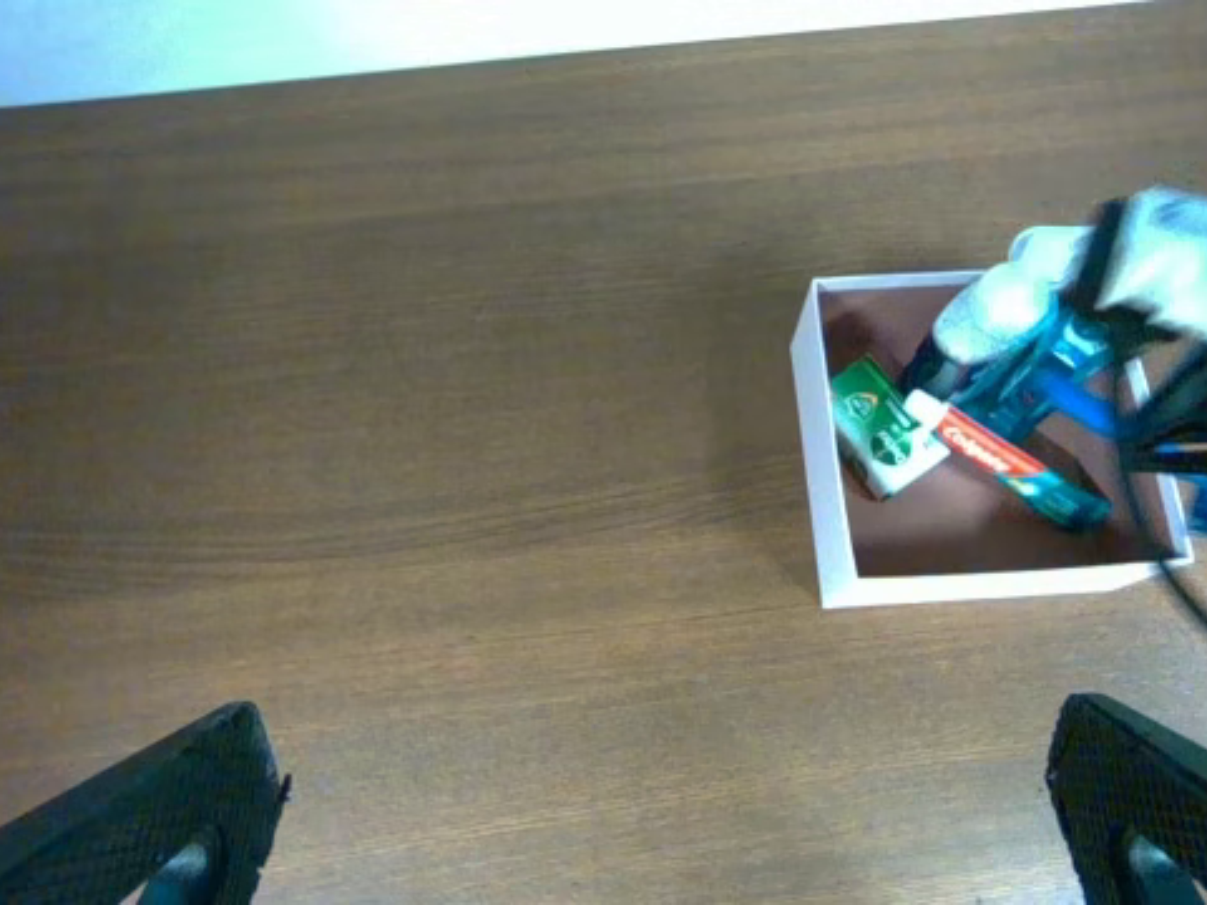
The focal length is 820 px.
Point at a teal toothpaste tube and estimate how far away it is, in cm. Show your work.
Location: (1042, 488)
Edge pixels: (906, 405), (1101, 524)
Size in pixels = √((1101 − 906)² + (524 − 405)²) = 228 px
Physical size ≈ 14.9 cm
Depth = focal length × physical size / size in pixels = 820 × 14.9 / 228 = 53.6 cm
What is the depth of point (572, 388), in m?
0.58
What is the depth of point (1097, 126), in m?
0.67
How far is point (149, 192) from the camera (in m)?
0.64
